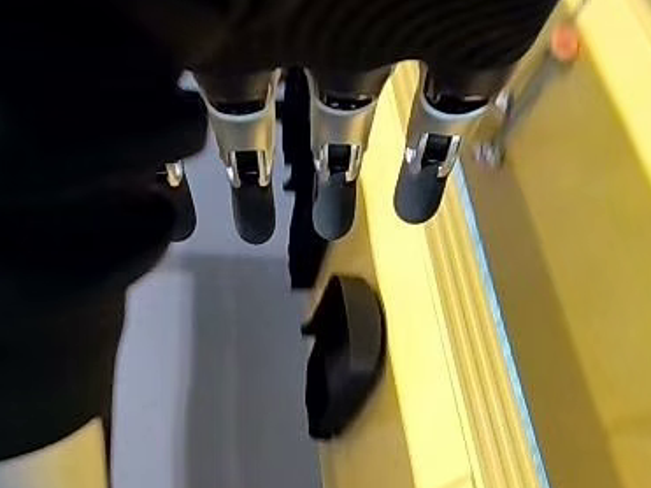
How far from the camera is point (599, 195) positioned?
658mm

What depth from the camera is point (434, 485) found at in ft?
1.183

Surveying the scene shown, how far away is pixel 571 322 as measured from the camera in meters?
0.667

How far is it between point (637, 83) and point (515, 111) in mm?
191

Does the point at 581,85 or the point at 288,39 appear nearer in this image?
the point at 288,39

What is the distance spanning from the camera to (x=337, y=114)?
14.5 centimetres

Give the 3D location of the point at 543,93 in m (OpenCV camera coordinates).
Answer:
(0.276, -0.187, 0.762)

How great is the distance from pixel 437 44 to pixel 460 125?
0.186 ft

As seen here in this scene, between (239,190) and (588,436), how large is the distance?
595 mm

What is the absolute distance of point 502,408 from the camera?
1.109 feet

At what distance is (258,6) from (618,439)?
0.652 meters

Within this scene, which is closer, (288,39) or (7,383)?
(7,383)

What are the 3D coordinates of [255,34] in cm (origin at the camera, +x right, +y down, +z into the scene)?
(-0.9, -2.6, 7.4)

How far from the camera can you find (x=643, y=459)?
0.555 m

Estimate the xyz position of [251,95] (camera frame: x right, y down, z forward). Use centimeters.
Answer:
(-1.7, -3.4, 13.6)

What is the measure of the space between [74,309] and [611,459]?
672mm

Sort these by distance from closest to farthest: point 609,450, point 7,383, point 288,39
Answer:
point 7,383 < point 288,39 < point 609,450

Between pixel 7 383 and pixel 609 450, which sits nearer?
pixel 7 383

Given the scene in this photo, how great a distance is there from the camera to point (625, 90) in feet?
2.106

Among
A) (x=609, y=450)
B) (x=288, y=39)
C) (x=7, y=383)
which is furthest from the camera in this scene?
(x=609, y=450)

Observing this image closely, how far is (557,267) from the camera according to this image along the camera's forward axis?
0.701m

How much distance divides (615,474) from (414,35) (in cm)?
63.9

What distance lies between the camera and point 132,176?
54 millimetres
